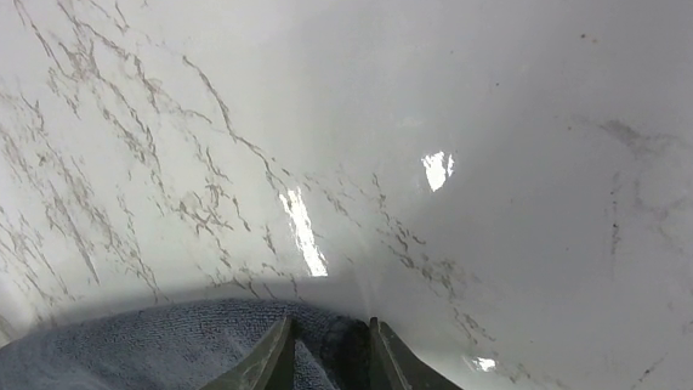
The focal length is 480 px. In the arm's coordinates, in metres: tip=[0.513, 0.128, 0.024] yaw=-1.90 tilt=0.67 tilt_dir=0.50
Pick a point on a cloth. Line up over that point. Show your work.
Cloth: at (115, 369)
Going straight down, the gripper lands at: (336, 325)
Offset right in the image ≈ -0.116 m
Offset up in the image ≈ -0.056 m
Image right, in the arm's axes = (cos(yaw), sin(yaw)) = (cos(-1.90), sin(-1.90)) = (-0.323, -0.946)
Image up, in the arm's axes = (-sin(yaw), cos(yaw)) = (0.946, -0.323)
Move = offset right × image right + offset up × image up = -0.116 × (-0.323, -0.946) + (-0.056) × (0.946, -0.323) = (-0.016, 0.128) m
New position = tip + move = (0.513, 0.128) + (-0.016, 0.128) = (0.497, 0.256) m
Distance to move = √((-0.016)² + 0.128²) = 0.129 m
Lined up before moving (within 0.02 m)? 0.129 ≥ 0.02, so no
